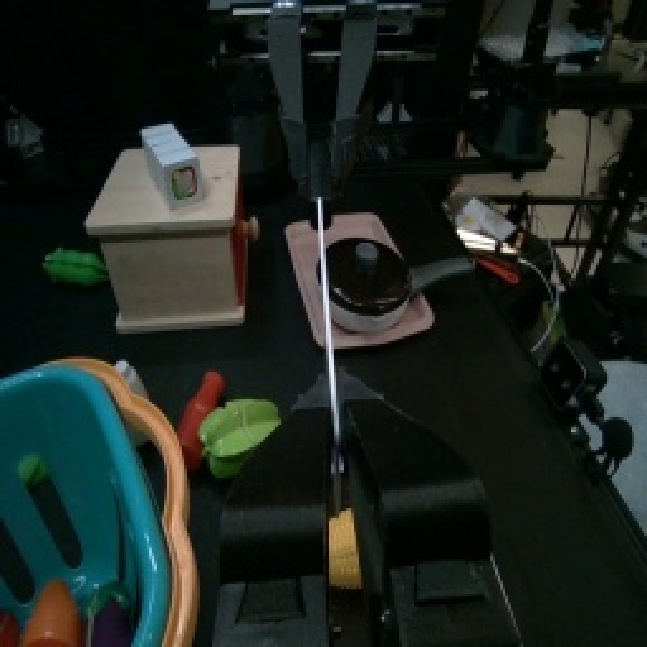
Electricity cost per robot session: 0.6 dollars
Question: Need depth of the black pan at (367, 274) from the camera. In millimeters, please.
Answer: 456

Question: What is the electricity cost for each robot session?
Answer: The electricity cost is 0.6 dollars per robot session.

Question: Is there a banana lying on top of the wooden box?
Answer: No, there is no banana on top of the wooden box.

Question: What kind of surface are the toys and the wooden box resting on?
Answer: A black tabletop

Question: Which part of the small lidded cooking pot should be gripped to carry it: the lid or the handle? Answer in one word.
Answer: Handle

